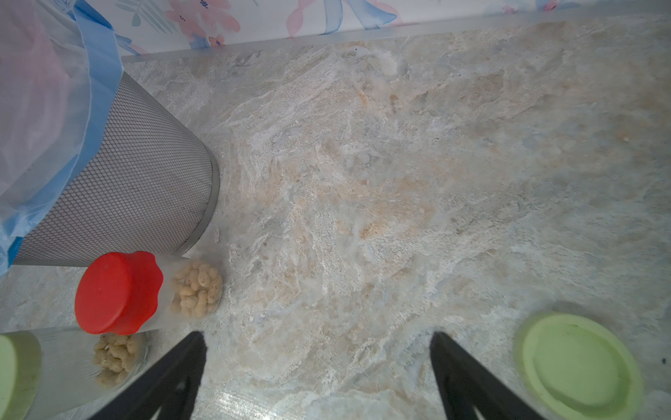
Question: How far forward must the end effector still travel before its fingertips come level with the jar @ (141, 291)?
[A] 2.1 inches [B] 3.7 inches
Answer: B

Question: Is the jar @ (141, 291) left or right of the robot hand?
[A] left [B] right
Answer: A

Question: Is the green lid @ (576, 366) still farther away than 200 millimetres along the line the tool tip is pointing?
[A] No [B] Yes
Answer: A

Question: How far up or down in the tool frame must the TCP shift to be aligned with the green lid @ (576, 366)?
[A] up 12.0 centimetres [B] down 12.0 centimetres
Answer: B

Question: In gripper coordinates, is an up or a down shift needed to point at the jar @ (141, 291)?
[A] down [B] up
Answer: A

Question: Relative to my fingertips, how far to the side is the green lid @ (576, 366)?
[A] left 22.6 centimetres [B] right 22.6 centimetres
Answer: B

